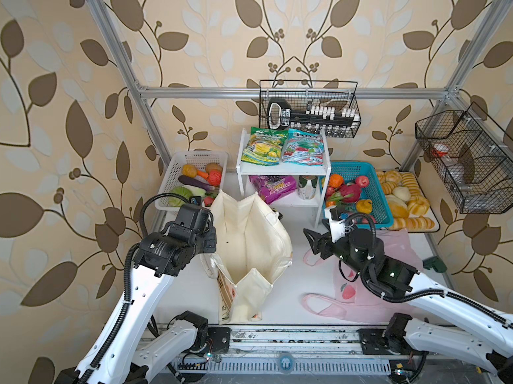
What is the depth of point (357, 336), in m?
0.767
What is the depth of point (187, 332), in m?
0.610
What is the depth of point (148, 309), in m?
0.419
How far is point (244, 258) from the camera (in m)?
0.917
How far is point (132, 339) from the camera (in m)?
0.400
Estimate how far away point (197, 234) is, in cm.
52.8
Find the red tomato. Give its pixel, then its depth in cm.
(214, 178), 109.1 cm
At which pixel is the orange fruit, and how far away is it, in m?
(336, 180), 1.048 m
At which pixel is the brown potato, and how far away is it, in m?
(188, 170), 1.140 m
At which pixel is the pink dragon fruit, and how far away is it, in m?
(351, 193), 1.028 m
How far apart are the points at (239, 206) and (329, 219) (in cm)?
29.0
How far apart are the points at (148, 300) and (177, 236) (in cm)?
13.0
